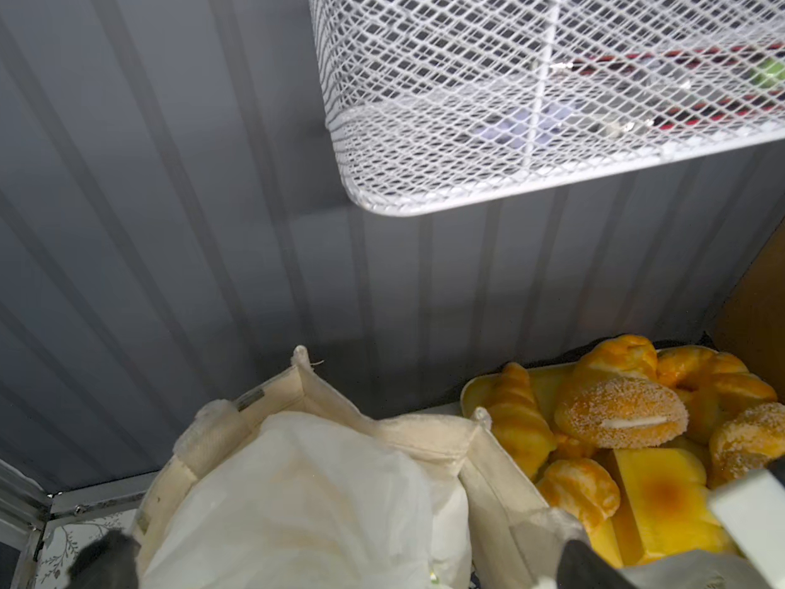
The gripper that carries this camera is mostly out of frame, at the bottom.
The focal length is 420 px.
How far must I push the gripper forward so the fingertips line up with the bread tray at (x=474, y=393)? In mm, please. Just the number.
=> 338
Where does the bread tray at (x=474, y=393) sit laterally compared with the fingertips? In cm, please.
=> right 15.5
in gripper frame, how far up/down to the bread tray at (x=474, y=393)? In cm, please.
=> down 19.7
